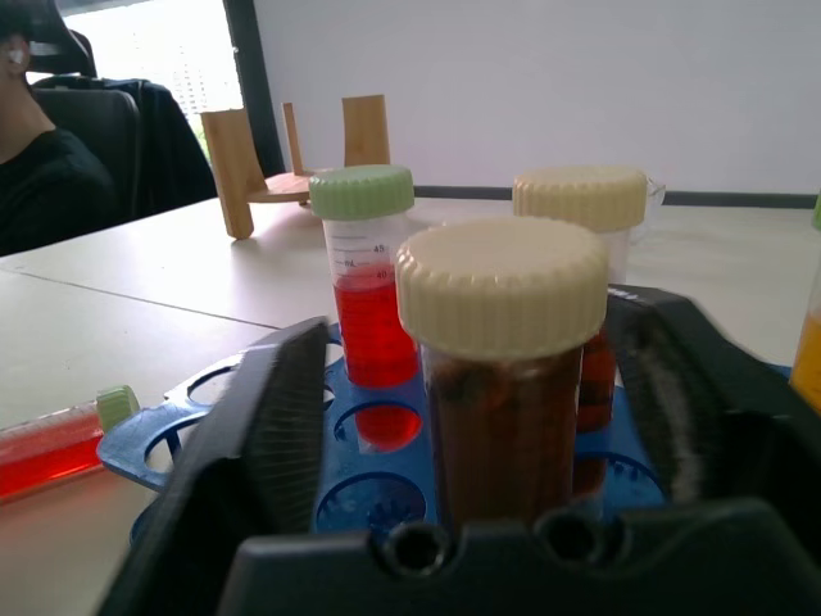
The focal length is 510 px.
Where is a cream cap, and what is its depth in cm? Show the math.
Location: (508, 288)
Opposite edges: (398, 288), (606, 288)
Size in the image = 606 - 398 = 208 px
True size ≈ 3.1 cm
Depth = focal length · true size / size in the image = 510 · 3.1 / 208 = 7.6 cm
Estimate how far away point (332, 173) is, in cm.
16.7
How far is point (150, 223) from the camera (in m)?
0.635
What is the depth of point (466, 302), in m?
0.073
